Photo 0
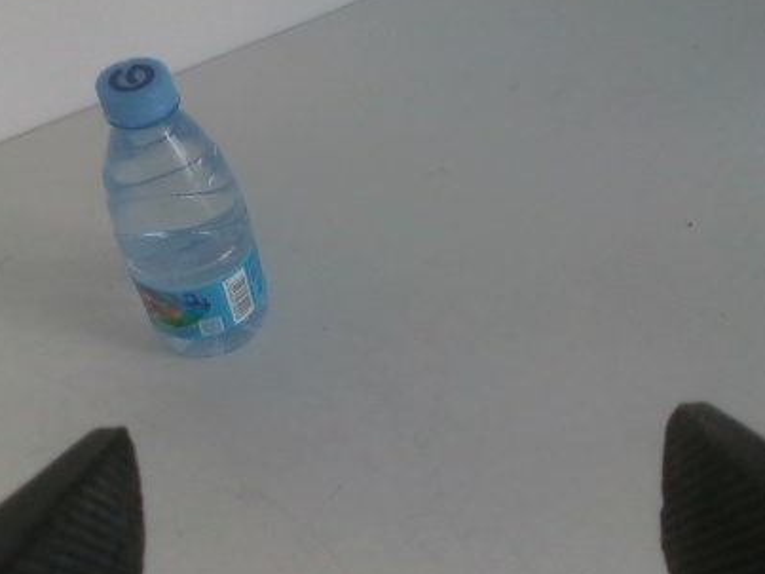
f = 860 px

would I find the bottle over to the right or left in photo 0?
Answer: left
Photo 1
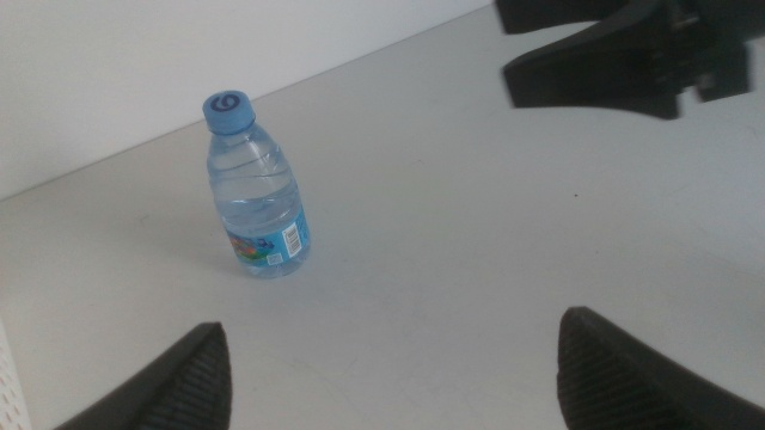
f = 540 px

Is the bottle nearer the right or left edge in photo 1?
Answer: left
